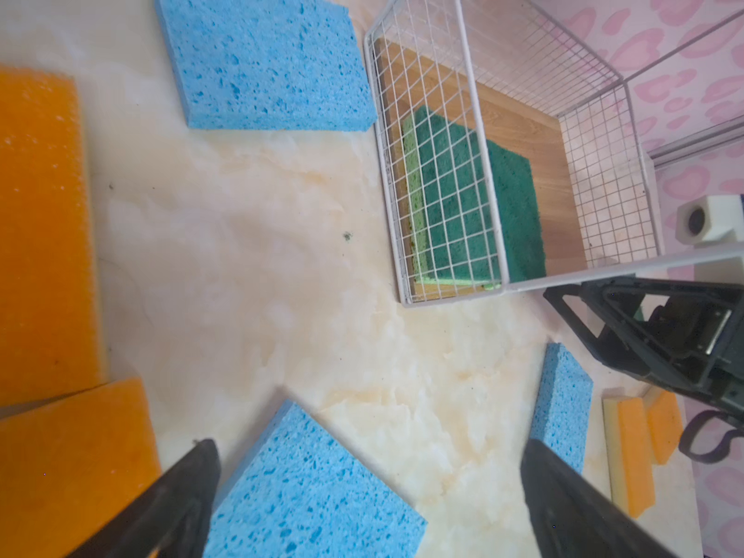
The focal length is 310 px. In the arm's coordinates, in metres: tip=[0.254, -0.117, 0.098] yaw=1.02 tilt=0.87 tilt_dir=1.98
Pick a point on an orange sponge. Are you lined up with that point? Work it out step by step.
Orange sponge: at (17, 347)
Spot straight below the gripper: (274, 416)
Offset right in the image: about -0.094 m
Offset up in the image: about 0.031 m
Image right, in the arm's axes = (cos(yaw), sin(yaw)) = (cos(1.02), sin(1.02)) = (0.523, 0.852)
Image up, in the arm's axes = (-sin(yaw), cos(yaw)) = (-0.852, 0.523)
Move = offset right * image right + offset up * image up = -0.094 * (0.523, 0.852) + 0.031 * (-0.852, 0.523) = (-0.076, -0.064) m
Goal = tip + move = (0.254, -0.117) + (-0.076, -0.064) = (0.178, -0.181) m
Distance to move = sqrt((-0.076)^2 + (-0.064)^2) = 0.099 m
Lined up (within 0.02 m)? 0.099 >= 0.02, so no
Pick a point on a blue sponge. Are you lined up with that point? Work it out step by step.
Blue sponge: at (265, 59)
Spot straight below the gripper: (274, 416)
Offset right in the image: about -0.020 m
Offset up in the image: about 0.181 m
Image right, in the arm's axes = (cos(yaw), sin(yaw)) = (cos(1.02), sin(1.02)) = (0.523, 0.852)
Image up, in the arm's axes = (-sin(yaw), cos(yaw)) = (-0.852, 0.523)
Move = offset right * image right + offset up * image up = -0.020 * (0.523, 0.852) + 0.181 * (-0.852, 0.523) = (-0.165, 0.078) m
Goal = tip + move = (0.254, -0.117) + (-0.165, 0.078) = (0.089, -0.039) m
Distance to move = sqrt((-0.165)^2 + 0.078^2) = 0.183 m
Lined up (within 0.02 m)? 0.183 >= 0.02, so no
